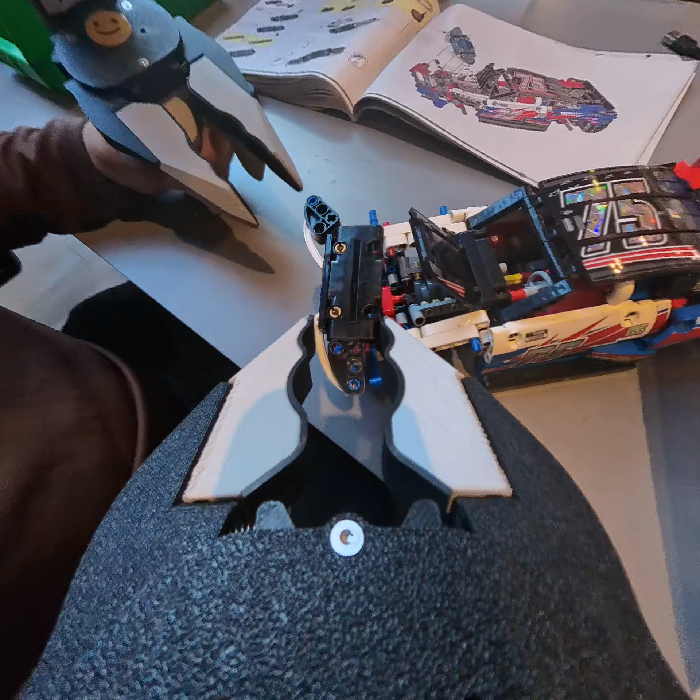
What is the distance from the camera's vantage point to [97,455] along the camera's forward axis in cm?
22.3

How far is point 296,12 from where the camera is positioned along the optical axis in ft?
1.25

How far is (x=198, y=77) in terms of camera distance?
19.0cm

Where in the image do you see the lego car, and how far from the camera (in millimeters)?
(530, 303), 159 millimeters

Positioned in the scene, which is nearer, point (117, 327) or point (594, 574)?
point (594, 574)

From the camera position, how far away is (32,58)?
335 mm

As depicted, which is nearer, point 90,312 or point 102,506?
point 102,506

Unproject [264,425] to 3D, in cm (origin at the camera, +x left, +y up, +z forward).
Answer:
(2.3, -2.0, 7.8)

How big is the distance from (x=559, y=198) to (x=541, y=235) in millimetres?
24

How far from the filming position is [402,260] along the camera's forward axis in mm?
202

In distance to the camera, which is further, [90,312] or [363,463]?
[90,312]

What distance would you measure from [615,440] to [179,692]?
0.24m

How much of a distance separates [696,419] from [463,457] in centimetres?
21.7

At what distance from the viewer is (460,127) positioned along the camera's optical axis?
0.27 m

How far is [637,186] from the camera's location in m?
0.16

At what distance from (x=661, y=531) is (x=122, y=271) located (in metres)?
0.44

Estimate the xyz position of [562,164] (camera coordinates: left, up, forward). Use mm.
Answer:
(-186, 162, 257)

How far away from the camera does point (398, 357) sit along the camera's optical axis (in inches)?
4.20
